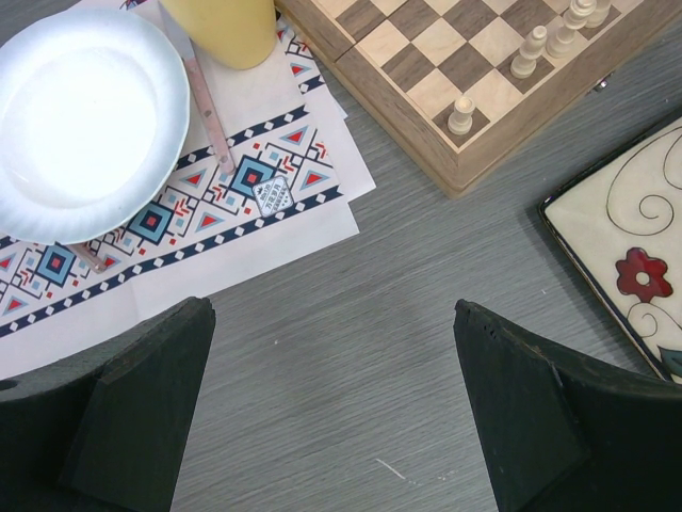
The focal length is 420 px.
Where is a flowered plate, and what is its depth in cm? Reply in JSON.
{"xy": [612, 219], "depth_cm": 29.1}
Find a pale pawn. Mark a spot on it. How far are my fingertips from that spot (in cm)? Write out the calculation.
Where the fingertips would meet: pixel (332, 309), depth ≈ 14.9 cm
Pale pawn: pixel (524, 63), depth ≈ 29.4 cm
Ahead = object depth − fingertip depth = 29.4 − 14.9 = 14.5 cm
Right of the fingertips ≈ 13.3 cm
Down from the fingertips ≈ -15.6 cm
Straight-line distance = √(ahead² + right² + down²) = √(14.5² + 13.3² + (-15.6)²) = 25.1 cm
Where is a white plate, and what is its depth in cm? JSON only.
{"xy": [96, 90], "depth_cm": 37.0}
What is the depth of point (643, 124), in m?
0.31
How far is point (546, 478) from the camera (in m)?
0.09
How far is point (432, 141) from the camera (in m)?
0.31
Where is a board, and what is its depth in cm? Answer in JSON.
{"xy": [406, 56], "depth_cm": 31.9}
